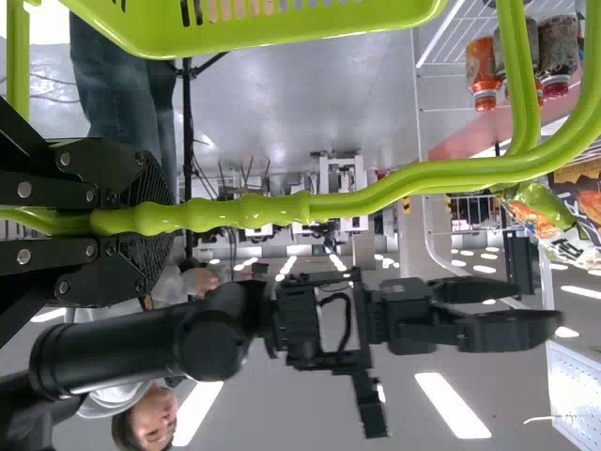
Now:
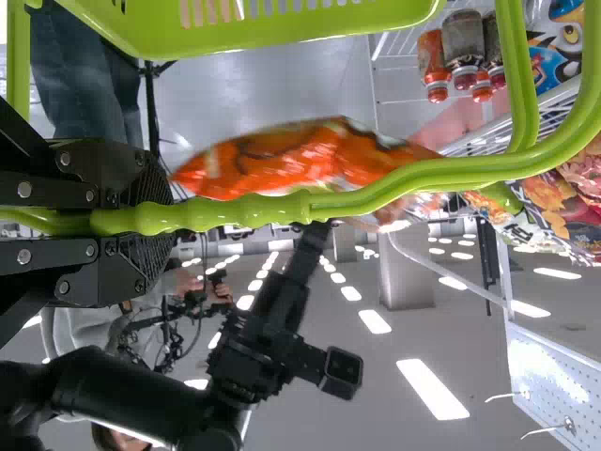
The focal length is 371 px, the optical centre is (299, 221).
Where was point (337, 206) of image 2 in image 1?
moved
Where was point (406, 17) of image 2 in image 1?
moved
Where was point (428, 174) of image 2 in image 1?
moved
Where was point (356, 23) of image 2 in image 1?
moved
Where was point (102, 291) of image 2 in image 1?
on the gripper
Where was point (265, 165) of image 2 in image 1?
moved
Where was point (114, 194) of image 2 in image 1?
on the gripper
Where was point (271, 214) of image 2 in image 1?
moved
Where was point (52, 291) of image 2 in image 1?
on the gripper
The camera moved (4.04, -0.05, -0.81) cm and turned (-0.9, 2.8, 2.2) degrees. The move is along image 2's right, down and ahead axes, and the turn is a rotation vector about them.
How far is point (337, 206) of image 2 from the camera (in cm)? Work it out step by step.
In image 1: it moved, so can't triangulate
Depth ≈ 16.8 cm
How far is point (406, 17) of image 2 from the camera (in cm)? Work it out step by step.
In image 1: it moved, so can't triangulate
Depth ≈ 31.7 cm
